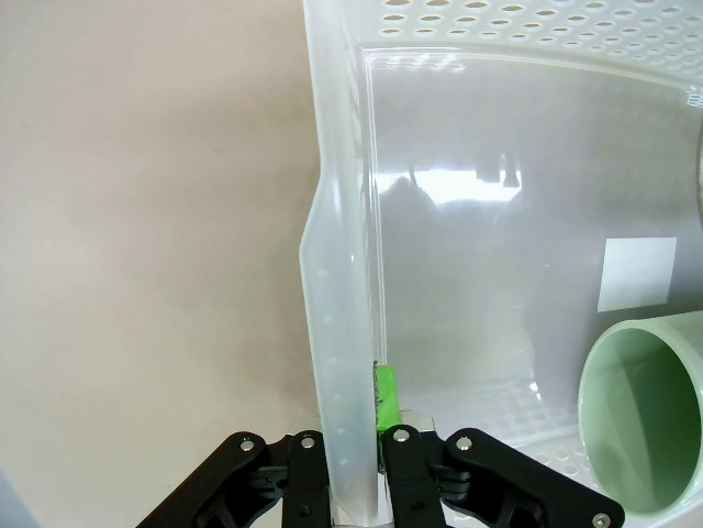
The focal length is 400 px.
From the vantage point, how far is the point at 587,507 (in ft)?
0.218

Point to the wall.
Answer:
(342, 329)

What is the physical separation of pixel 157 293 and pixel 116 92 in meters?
0.091

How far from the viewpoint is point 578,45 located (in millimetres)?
123

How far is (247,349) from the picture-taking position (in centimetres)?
17.4

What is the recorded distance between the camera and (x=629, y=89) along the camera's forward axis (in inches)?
5.66

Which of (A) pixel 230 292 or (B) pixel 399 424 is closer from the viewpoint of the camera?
(B) pixel 399 424

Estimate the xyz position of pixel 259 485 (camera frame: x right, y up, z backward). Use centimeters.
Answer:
(-2.2, -5.7, -9.5)

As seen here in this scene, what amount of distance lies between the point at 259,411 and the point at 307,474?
0.101 m

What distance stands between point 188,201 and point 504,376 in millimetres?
165

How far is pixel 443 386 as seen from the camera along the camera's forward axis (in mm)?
178

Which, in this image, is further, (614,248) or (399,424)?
(614,248)

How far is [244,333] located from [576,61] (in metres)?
0.194

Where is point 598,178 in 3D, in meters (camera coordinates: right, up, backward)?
(0.119, 0.044, -0.156)

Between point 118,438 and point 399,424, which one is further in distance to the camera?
point 118,438

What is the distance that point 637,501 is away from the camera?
130mm

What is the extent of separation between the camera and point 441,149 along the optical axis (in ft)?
0.490

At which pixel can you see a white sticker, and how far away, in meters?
(637, 273), 0.172 meters

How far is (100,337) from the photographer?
0.165m
